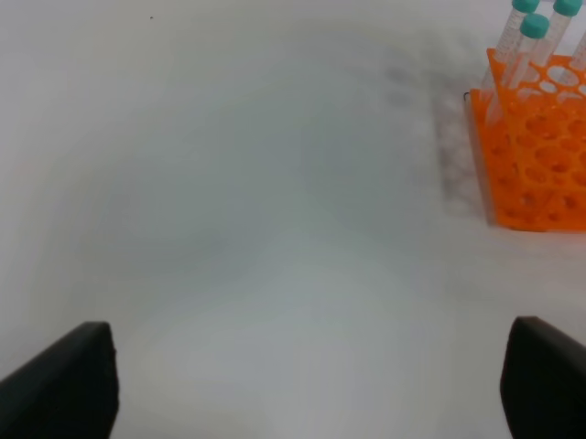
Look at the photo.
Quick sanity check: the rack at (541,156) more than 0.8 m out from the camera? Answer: nope
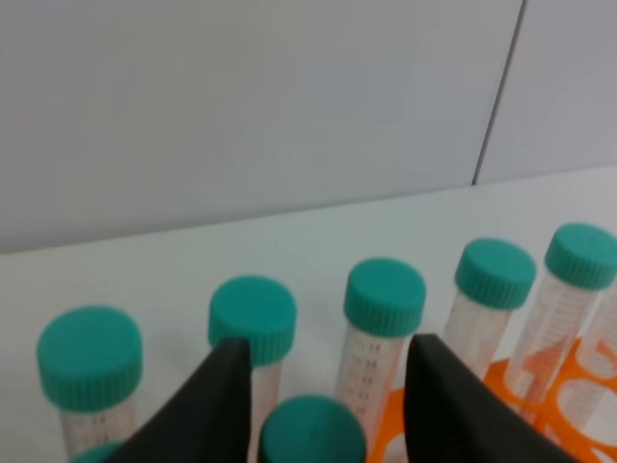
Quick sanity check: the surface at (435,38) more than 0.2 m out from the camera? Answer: yep
